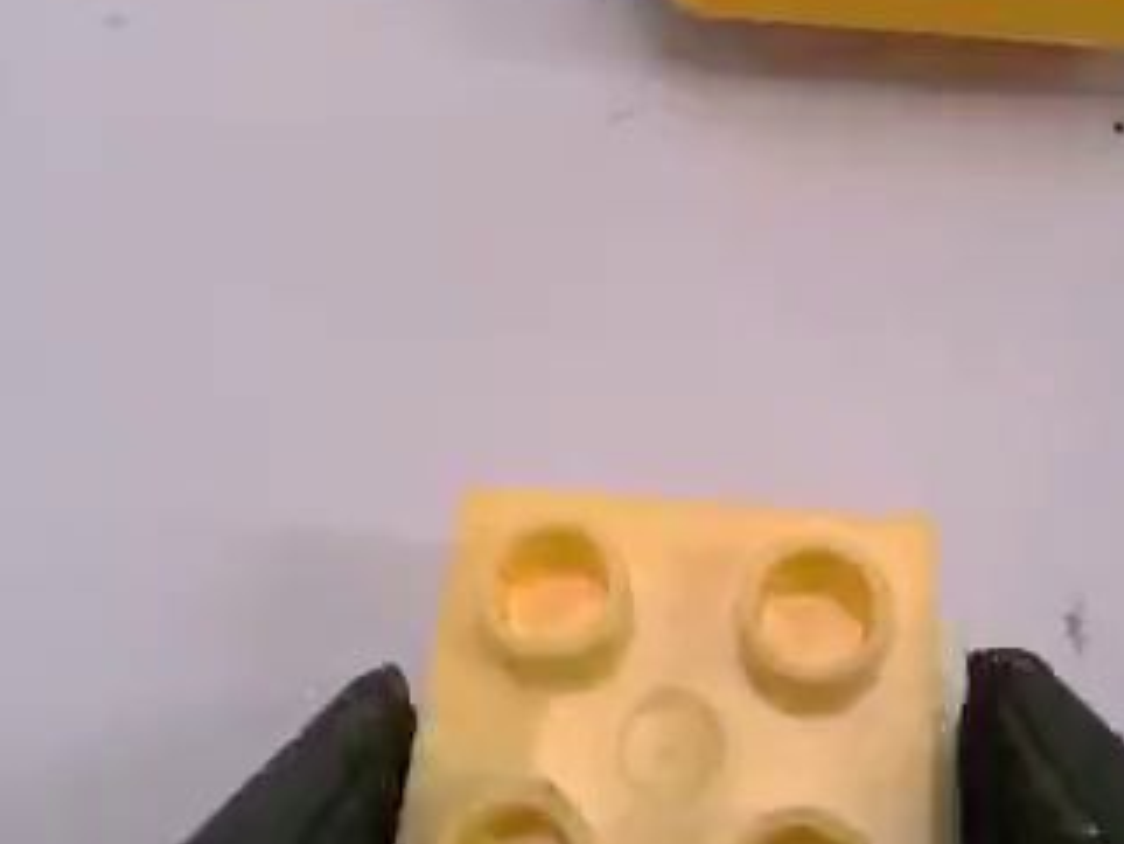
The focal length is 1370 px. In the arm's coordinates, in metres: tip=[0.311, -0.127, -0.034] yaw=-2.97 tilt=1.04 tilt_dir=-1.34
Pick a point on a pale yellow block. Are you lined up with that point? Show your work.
Pale yellow block: pixel (667, 747)
Spot straight below the gripper: (698, 737)
Error right in the image: about 0.000 m
Error up in the image: about -0.005 m
Image right, in the arm's axes = (cos(yaw), sin(yaw)) = (cos(-2.97), sin(-2.97)) = (-0.985, -0.171)
Image up, in the arm's axes = (-sin(yaw), cos(yaw)) = (0.171, -0.985)
Move = error right * image right + error up * image up = 0.000 * (-0.985, -0.171) + (-0.005) * (0.171, -0.985) = (-0.001, 0.005) m
New position = tip + move = (0.311, -0.127) + (-0.001, 0.005) = (0.310, -0.122) m
Length of the move = sqrt((-0.001)^2 + 0.005^2) = 0.005 m
Lined up (within 0.02 m)? 0.005 < 0.02, so yes
